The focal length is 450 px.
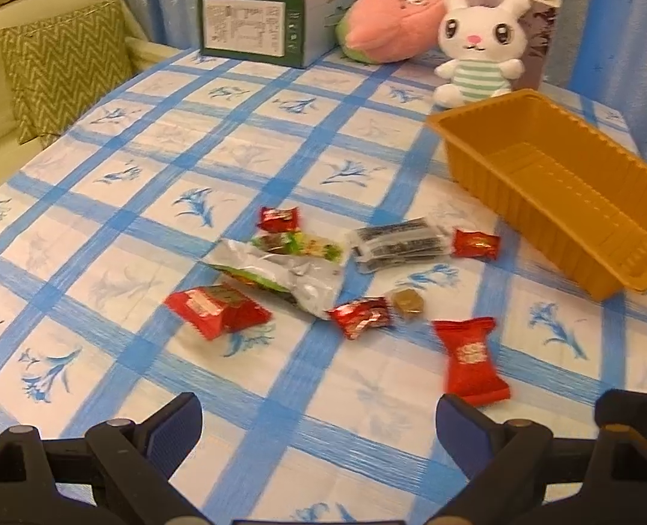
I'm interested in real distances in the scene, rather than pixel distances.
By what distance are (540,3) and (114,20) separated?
121.7cm

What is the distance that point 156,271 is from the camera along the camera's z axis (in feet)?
1.230

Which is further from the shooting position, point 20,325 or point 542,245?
point 542,245

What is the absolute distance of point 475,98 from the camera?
557 millimetres

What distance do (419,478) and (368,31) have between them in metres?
0.607

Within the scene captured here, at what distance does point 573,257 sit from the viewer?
36.1 centimetres

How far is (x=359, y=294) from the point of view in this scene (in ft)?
1.197

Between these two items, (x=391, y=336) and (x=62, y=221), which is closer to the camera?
(x=391, y=336)

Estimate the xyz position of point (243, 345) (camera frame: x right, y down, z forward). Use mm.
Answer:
(-59, 61, 327)

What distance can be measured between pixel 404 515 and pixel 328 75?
61.2cm

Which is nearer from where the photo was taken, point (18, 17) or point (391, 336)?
point (391, 336)

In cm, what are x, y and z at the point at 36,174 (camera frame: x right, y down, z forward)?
(-35.7, -11.6, 47.4)

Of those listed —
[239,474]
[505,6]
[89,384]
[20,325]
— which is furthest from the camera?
[505,6]

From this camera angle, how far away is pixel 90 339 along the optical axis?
1.057 ft

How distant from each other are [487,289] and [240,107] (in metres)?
0.398

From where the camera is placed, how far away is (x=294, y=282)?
0.349m

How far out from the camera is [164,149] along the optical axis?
1.662 feet

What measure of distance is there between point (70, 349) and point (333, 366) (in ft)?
0.688

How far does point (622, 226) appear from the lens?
439 millimetres

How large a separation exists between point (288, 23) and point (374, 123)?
23.7cm

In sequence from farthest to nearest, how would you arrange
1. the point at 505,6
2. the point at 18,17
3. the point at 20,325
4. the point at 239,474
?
the point at 18,17 → the point at 505,6 → the point at 20,325 → the point at 239,474

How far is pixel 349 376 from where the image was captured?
312 millimetres

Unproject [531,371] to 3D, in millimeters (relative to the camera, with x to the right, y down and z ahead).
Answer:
(162, 83, 315)
